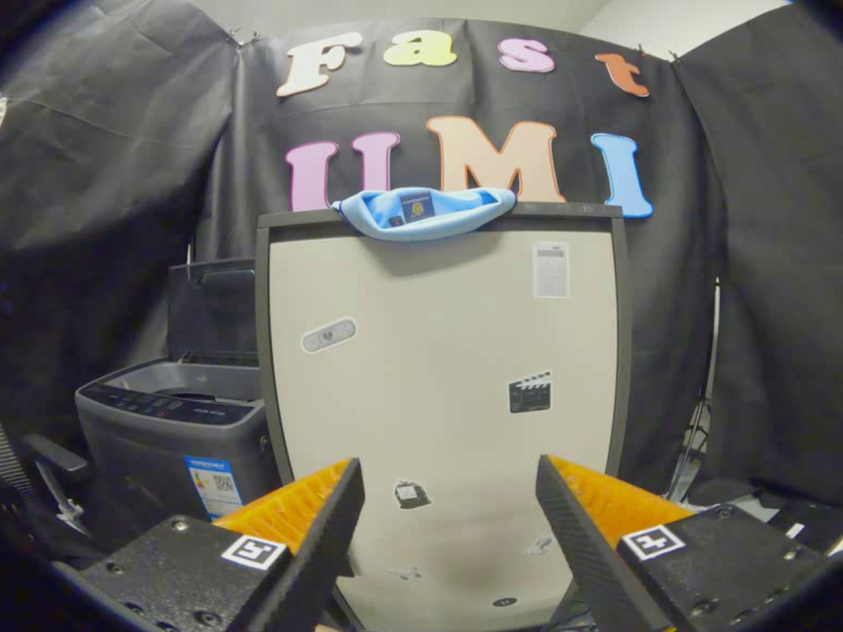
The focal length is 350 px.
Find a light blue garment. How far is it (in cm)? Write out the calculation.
Pixel: (446, 213)
Edges: (342, 214), (501, 214)
Span in the image = 501 - 342 = 159 px
Actual span ~ 14.4 cm
Depth = focal length * actual span / span in the image = 350 * 14.4 / 159 = 31.7 cm
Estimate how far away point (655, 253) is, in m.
0.841
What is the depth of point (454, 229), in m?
0.313
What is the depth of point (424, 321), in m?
0.329
